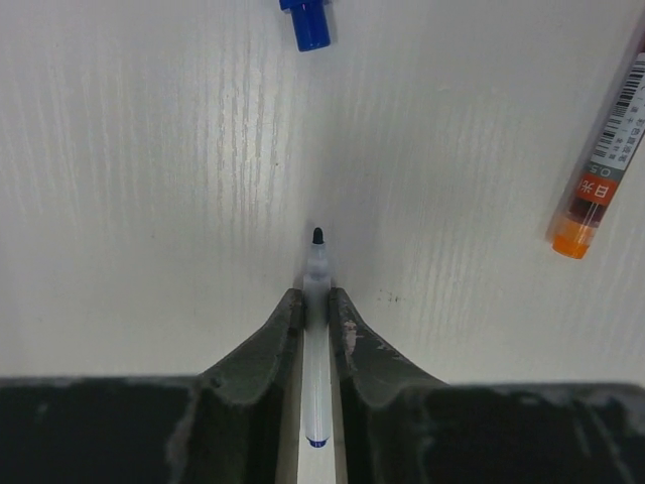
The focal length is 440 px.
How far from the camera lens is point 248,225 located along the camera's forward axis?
0.142 m

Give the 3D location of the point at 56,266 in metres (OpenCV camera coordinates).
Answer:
(-0.093, 0.009, 0.152)

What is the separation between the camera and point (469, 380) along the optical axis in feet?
0.525

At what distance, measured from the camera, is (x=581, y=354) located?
0.502 ft

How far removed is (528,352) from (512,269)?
3.4 cm

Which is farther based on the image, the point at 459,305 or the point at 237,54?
the point at 459,305

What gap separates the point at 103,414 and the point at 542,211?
0.441ft

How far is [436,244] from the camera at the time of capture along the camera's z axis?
0.462 feet

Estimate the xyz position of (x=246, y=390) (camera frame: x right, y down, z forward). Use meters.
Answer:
(-0.012, 0.024, 0.071)

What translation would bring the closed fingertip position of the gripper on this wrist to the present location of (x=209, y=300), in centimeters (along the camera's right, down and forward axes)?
(-3.8, 0.2, 0.4)

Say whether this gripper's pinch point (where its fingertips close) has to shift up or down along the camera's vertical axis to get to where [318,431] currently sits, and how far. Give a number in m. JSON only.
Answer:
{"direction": "down", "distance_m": 0.054}

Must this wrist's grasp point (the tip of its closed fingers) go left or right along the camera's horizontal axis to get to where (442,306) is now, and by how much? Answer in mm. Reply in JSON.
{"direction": "right", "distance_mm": 43}

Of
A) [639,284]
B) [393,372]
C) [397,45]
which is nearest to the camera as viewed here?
[393,372]

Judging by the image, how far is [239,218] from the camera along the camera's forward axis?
14.1 cm

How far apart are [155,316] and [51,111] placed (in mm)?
75

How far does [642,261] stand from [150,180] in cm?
16.0

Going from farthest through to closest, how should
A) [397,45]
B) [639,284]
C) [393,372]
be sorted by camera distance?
[639,284] > [397,45] > [393,372]

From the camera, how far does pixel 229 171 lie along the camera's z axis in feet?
0.446

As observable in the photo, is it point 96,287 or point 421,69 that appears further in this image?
point 96,287

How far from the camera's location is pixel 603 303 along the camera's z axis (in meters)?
0.145

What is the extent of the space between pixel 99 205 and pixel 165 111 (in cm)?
4.0

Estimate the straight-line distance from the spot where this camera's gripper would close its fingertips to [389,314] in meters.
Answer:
0.026

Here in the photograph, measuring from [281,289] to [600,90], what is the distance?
4.45 inches

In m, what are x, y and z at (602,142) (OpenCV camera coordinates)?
(0.080, -0.028, 0.123)

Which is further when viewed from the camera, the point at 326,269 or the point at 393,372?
the point at 326,269

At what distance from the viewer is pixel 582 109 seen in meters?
0.123

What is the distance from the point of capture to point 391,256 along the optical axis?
14.3 cm
